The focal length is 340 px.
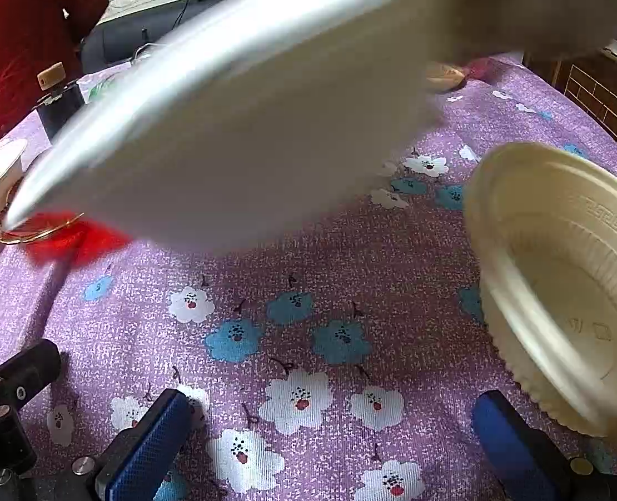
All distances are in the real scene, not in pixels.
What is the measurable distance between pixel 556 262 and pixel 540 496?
12.4 centimetres

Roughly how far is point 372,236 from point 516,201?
7.0 centimetres

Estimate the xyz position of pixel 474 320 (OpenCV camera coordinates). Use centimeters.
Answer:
(6.8, 2.7, 12.6)

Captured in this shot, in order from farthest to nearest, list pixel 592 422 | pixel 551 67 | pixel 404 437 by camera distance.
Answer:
pixel 551 67, pixel 404 437, pixel 592 422

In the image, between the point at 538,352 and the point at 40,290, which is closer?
the point at 538,352

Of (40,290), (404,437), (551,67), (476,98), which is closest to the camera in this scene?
(404,437)

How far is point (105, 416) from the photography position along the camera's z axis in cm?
10.4

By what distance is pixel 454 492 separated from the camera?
8.0 cm

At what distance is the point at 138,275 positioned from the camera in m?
0.150

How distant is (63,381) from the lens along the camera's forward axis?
114mm

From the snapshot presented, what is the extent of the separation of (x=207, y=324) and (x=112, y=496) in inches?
3.25

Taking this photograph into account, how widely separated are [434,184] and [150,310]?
0.524 ft

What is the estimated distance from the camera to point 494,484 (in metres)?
0.079

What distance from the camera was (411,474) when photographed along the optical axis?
0.086 m

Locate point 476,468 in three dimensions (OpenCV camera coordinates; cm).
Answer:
(5.4, 7.0, 8.4)

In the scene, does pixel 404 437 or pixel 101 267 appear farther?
pixel 101 267

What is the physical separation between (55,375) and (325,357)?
12.1 cm

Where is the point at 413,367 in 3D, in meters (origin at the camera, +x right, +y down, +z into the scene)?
(0.038, 0.042, 0.113)

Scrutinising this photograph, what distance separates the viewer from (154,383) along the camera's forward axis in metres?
0.114

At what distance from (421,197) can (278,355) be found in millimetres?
112

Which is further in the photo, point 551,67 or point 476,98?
point 551,67

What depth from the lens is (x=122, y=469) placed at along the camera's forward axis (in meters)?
0.059

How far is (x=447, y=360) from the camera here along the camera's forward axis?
0.375ft
